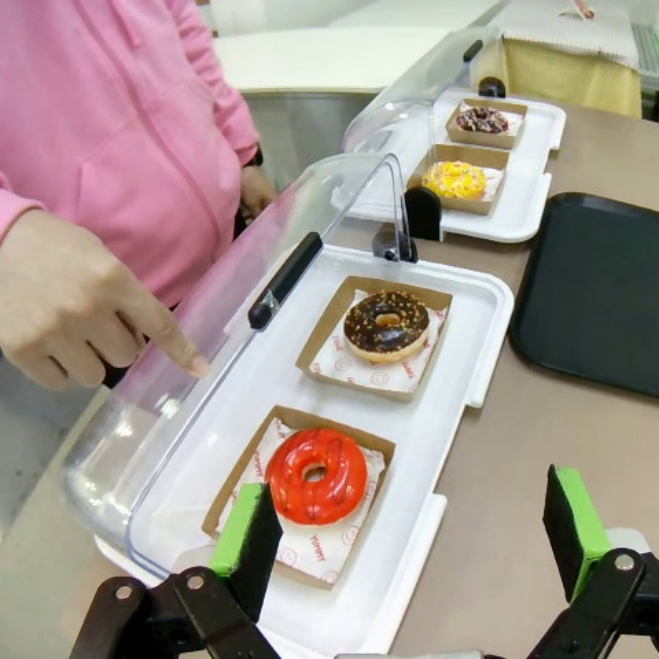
After applying np.flipud to the image, which would appear lower, the red-glazed donut near (x=327, y=500) or the chocolate donut near (x=389, y=323)? The chocolate donut
If you stood beside the camera facing the same way as the lens, which side is the black tray near (x=617, y=302) on, right or left? Right
If you kept only the pixel columns with index below width / 2, would the black tray near (x=617, y=302) still be visible? No
In image coordinates where y increases downward, which object has the bigger y value: the red-glazed donut near (x=327, y=500) or the chocolate donut near (x=389, y=323)? The red-glazed donut
